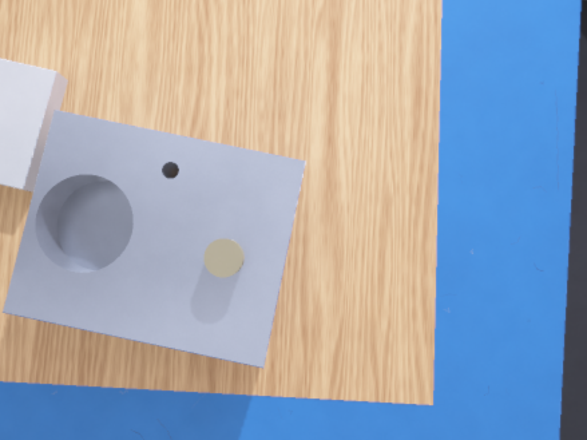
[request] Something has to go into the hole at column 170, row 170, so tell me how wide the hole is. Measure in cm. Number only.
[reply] 1
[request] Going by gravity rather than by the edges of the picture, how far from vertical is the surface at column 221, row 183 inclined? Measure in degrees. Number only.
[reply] 90
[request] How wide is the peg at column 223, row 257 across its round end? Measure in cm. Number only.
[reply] 2
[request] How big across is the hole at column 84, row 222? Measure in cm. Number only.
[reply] 5
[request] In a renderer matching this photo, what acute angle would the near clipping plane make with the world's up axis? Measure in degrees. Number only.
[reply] 86
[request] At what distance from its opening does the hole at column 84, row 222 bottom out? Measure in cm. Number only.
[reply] 3
